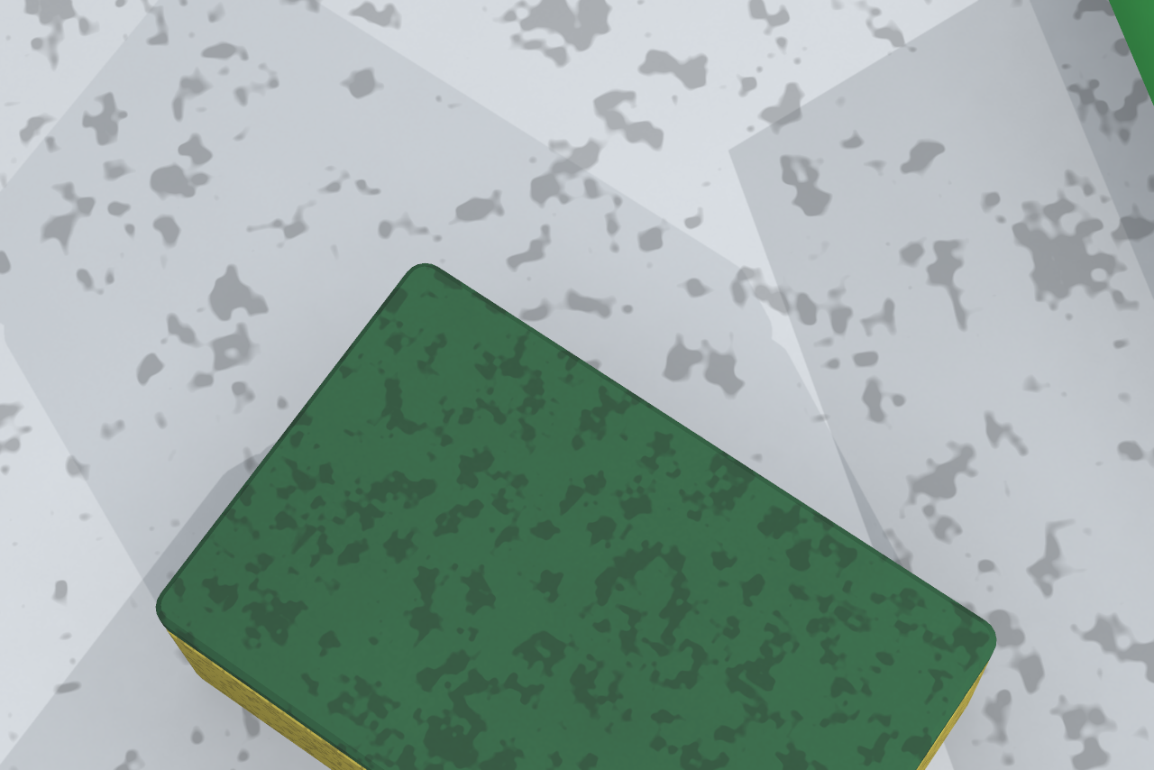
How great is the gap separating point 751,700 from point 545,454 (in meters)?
0.050

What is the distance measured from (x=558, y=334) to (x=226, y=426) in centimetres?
5.9

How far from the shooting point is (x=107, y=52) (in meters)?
0.489

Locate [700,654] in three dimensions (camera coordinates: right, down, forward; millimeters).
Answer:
(19, 41, 410)

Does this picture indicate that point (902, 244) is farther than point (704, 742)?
Yes

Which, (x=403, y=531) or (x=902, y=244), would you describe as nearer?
(x=403, y=531)

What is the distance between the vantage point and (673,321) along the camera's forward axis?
469 mm

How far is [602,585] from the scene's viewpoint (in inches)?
16.28

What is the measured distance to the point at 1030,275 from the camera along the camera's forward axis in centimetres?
46.9

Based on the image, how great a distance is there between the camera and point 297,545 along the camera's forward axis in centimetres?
41.7

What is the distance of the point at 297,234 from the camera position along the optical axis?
476mm

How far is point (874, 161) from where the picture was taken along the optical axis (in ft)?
1.567

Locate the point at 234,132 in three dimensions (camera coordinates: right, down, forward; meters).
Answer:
(-0.061, -0.045, 0.483)

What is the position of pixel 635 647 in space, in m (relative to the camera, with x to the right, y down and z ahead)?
(0.009, 0.040, 0.410)

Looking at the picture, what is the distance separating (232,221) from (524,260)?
0.052 m

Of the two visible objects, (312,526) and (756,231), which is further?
(756,231)

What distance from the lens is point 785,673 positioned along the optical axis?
1.339 feet

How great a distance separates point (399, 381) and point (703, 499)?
51 millimetres

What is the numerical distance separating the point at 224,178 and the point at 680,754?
142 mm

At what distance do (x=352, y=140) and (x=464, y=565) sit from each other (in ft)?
0.328

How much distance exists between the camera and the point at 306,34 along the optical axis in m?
0.489
